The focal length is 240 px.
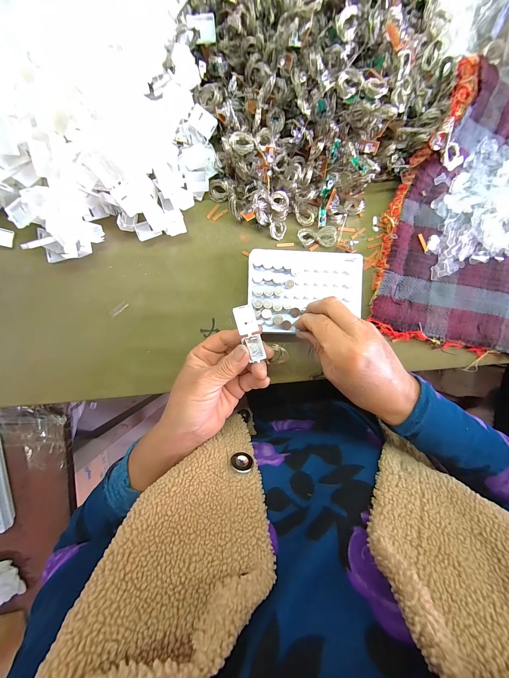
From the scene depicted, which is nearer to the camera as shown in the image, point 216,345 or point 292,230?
point 216,345

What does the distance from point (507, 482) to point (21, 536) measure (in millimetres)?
588

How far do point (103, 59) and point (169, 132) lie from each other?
7.4 cm

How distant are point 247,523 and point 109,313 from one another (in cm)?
26.4

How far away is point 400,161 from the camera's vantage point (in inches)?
10.84

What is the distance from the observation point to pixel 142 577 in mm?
169

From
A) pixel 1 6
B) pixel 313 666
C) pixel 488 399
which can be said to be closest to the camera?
pixel 313 666

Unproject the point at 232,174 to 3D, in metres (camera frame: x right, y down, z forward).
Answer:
(-0.025, -0.193, 0.282)

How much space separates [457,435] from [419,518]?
9.2 cm

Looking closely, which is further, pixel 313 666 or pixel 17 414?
pixel 17 414

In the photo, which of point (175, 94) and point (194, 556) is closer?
point (194, 556)

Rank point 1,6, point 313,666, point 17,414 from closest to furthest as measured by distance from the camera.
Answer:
1. point 313,666
2. point 1,6
3. point 17,414

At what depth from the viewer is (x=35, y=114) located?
0.21m

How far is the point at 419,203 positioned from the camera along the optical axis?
0.942ft

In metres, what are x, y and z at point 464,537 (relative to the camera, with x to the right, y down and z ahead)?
(0.166, 0.157, 0.190)

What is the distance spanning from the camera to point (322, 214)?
0.29 m

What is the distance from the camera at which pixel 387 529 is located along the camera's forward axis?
0.19 meters

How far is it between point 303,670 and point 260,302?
0.27m

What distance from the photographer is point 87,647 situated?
0.14m

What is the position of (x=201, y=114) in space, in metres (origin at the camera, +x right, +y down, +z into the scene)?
(-0.056, -0.237, 0.254)

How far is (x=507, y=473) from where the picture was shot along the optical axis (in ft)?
0.78

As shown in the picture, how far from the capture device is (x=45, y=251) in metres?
0.28
